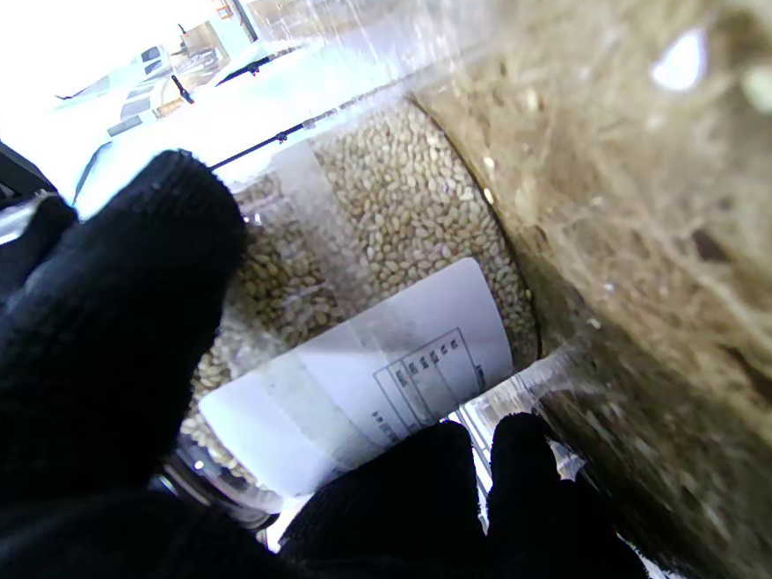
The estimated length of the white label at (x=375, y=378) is 0.06m.
